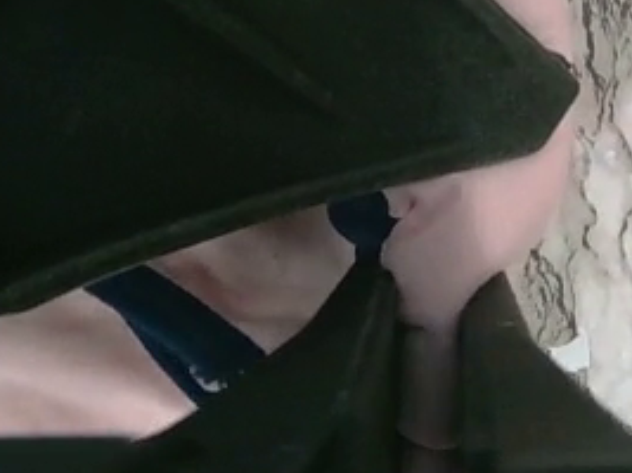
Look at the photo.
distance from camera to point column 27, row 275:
0.097 m
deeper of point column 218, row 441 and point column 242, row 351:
point column 242, row 351
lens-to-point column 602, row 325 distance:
0.155 m
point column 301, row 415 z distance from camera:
0.087 m
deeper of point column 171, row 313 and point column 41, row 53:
point column 171, row 313
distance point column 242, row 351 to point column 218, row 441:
0.075 m
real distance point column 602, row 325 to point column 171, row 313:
0.071 m
